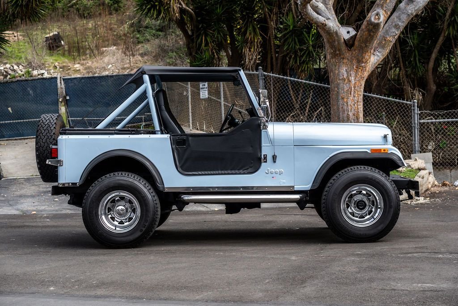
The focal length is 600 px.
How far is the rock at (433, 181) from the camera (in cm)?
1205.5
